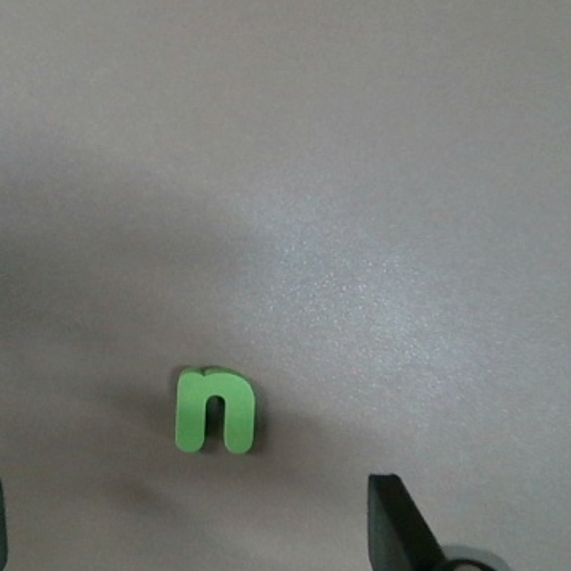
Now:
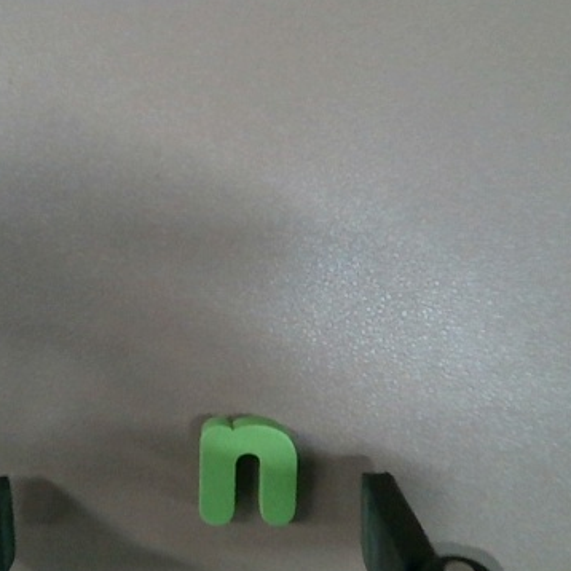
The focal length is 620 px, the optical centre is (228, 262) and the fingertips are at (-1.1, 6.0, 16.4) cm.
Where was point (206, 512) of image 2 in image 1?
[181, 441]
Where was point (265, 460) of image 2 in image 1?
[229, 401]
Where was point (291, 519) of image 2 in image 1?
[249, 448]
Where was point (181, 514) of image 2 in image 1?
[160, 444]
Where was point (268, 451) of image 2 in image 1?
[232, 394]
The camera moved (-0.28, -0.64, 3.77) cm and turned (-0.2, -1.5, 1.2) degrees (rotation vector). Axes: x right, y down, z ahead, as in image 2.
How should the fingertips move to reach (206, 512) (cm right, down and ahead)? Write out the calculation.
In image 1: (181, 441)
Lens distortion: small
Without the rotation = (181, 441) rotated by (0.2, 1.5, -1.2) degrees = (201, 439)
Shift in y = 439 − 512 = -73 px
Pixels from centre = 439 − 262 = 177 px
Depth = (focal length × move down − pixels from centre × move ahead) / shift = (620 × (-0.64) − 177 × 3.77) / (-73) = (-396.8 − 667.29) / (-73) = -1064.09 / (-73) = 14.6 cm
Right of the camera = (x − centre x) × depth / focal length = (206 − 228) × 14.6 / 620 = -0.5 cm
Down from the camera = (y − centre y) × depth / focal length = (512 − 262) × 14.6 / 620 = 5.9 cm
From the fingertips = (right, down, depth) − fingertips = (-0.5, 5.9, 14.6) − (-1.1, 6.0, 16.4) = (0.6, -0.1, -1.8) cm
Between the fingers? yes
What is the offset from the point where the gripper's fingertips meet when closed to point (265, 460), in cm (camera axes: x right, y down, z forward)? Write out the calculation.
In image 1: (229, 401)
Lens distortion: small
Without the rotation = (229, 401) rotated by (0.2, 1.5, -1.2) degrees = (248, 399)
Shift in y = 399 − 460 = -61 px
Pixels from centre = 399 − 262 = 137 px
Depth = (focal length × move down − pixels from centre × move ahead) / shift = (620 × (-0.64) − 137 × 3.77) / (-61) = (-396.8 − 516.49) / (-61) = -913.29 / (-61) = 15.0 cm
Right of the camera = (x − centre x) × depth / focal length = (265 − 228) × 15.0 / 620 = 0.9 cm
Down from the camera = (y − centre y) × depth / focal length = (460 − 262) × 15.0 / 620 = 4.8 cm
From the fingertips = (right, down, depth) − fingertips = (0.9, 4.8, 15.0) − (-1.1, 6.0, 16.4) = (2.0, -1.2, -1.4) cm
Between the fingers? maybe
